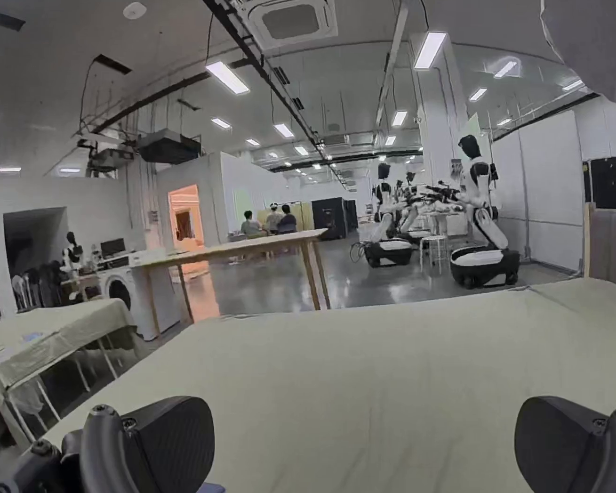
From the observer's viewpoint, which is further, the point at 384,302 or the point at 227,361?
the point at 384,302

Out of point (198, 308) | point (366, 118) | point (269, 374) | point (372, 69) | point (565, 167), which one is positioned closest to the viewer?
point (269, 374)

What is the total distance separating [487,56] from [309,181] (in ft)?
20.844

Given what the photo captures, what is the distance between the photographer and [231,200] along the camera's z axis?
723.8 centimetres

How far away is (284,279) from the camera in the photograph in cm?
450.3

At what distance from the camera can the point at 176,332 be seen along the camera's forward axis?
2477mm

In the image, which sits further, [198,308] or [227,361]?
[198,308]

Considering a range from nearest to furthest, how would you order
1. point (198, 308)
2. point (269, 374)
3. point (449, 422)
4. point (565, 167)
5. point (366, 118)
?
point (449, 422)
point (269, 374)
point (565, 167)
point (198, 308)
point (366, 118)

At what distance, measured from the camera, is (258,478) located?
33.6 cm

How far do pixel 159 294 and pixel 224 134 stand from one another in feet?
22.916

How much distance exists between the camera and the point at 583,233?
1657 mm

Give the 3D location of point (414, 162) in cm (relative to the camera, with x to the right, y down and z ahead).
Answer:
(314.8, -264.0, 748.0)

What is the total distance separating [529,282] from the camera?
2.013 m

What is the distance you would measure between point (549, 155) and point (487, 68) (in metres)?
5.362

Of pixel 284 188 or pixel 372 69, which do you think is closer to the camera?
pixel 372 69

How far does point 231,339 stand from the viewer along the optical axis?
0.989 meters

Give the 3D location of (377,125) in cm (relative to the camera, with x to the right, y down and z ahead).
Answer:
(203.5, -388.8, 780.3)

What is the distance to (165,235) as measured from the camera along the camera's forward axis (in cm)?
743.5

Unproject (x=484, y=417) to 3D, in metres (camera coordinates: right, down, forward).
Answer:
(0.309, 0.316, 0.345)

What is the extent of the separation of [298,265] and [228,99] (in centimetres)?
536.7

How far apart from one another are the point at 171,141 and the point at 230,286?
4.004m

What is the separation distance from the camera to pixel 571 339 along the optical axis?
449 mm

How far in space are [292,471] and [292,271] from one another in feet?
15.400
